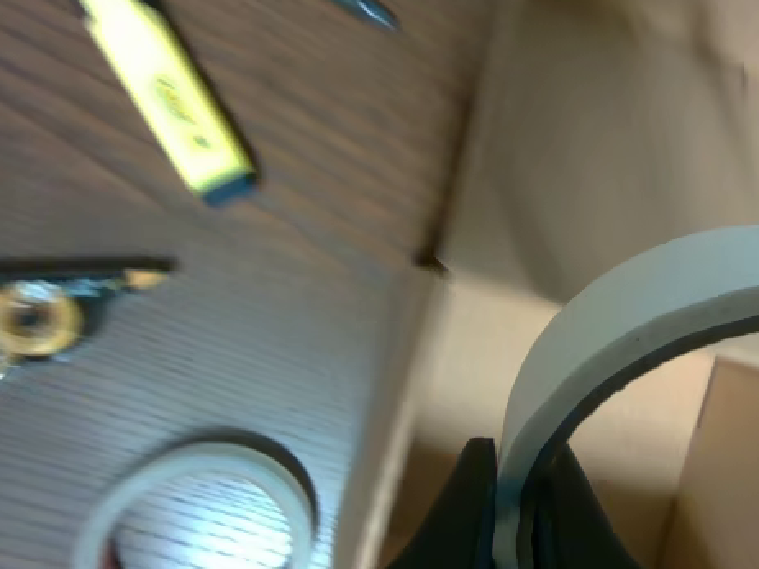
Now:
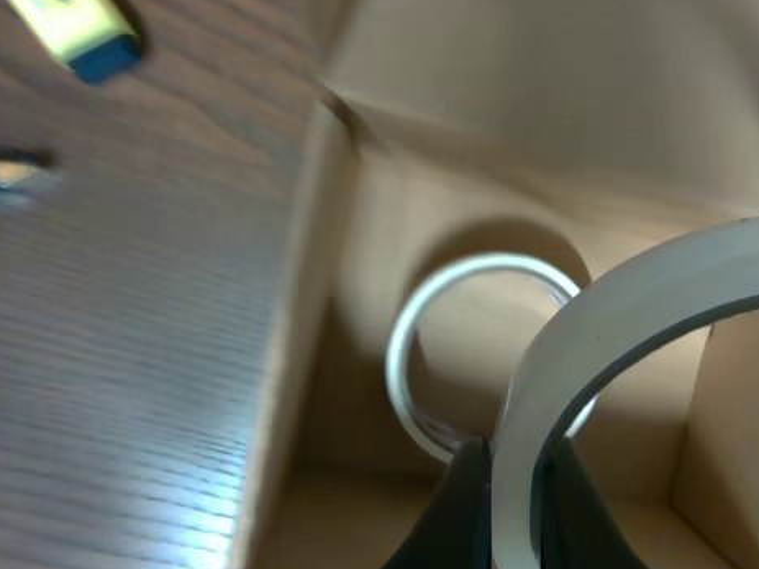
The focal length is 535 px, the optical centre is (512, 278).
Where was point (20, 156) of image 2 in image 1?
[152, 265]
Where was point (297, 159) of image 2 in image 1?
[371, 270]
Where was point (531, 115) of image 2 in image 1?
[586, 286]
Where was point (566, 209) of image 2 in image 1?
hidden
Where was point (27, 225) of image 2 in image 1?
[148, 319]
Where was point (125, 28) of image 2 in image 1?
[249, 167]
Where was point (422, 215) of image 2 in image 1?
[468, 319]
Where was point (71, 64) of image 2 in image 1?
[203, 195]
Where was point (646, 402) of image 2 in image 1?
[642, 478]
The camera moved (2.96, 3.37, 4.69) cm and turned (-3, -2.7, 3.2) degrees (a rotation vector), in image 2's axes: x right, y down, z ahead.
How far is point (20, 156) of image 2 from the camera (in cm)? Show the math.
Match in image 1: (152, 265)
Lens distortion: small
With the camera's turn undone = (152, 265) rotated by (3, 2.7, -3.2) degrees = (186, 257)
Shift in x = 186 - 20 = 166 px
Pixels from centre = 186 - 512 = -326 px
Depth = (focal length × move right - pixels from centre × move ahead) / shift = (535 × 2.96 - (-326) × 4.69) / 166 = (1583.6 - (-1528.94)) / 166 = 3112.54 / 166 = 18.8 cm
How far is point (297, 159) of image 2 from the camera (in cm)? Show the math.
Match in image 1: (371, 270)
Lens distortion: small
With the camera's turn undone = (371, 270) rotated by (3, 2.7, -3.2) degrees = (396, 249)
Shift in x = 396 - 297 = 99 px
Pixels from centre = 396 - 512 = -116 px
Depth = (focal length × move right - pixels from centre × move ahead) / shift = (535 × 2.96 - (-116) × 4.69) / 99 = (1583.6 - (-544.04)) / 99 = 2127.64 / 99 = 21.5 cm
